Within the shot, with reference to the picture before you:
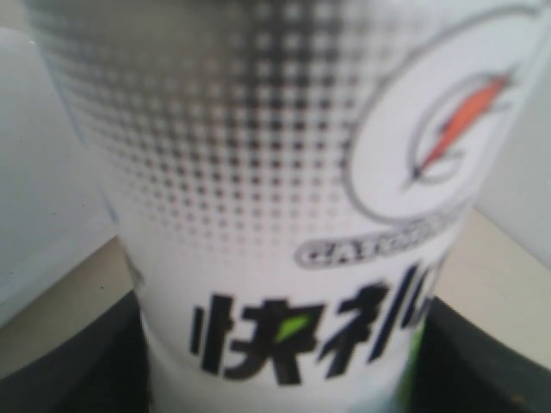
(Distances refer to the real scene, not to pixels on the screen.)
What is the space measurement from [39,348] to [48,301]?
0.02 meters

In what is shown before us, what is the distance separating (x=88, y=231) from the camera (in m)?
0.20

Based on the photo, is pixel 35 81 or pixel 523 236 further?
pixel 523 236

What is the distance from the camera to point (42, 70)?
0.991 ft

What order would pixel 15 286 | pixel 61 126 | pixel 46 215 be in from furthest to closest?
pixel 61 126 > pixel 46 215 > pixel 15 286

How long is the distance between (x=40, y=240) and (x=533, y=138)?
37.1cm

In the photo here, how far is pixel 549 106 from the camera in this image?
35.0 centimetres

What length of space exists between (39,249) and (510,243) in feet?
1.16

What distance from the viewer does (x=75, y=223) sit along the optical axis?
19.7 centimetres

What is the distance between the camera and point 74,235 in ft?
0.63

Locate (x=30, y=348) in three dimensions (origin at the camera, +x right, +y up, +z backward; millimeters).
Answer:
(-82, -54, -145)

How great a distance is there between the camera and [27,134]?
23.8cm

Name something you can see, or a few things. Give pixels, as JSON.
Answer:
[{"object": "label", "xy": [284, 216]}]

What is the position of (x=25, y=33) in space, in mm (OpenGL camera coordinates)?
(-200, 126, -345)

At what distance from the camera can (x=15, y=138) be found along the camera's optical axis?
0.761 ft

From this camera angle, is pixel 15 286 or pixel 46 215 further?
pixel 46 215

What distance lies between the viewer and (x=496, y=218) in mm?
390

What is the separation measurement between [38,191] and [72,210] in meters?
0.02
